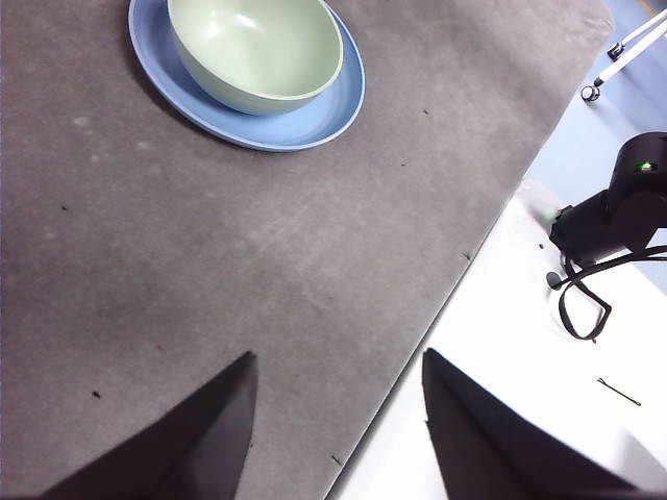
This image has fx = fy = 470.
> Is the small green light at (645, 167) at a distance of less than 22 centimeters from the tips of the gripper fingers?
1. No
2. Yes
1. No
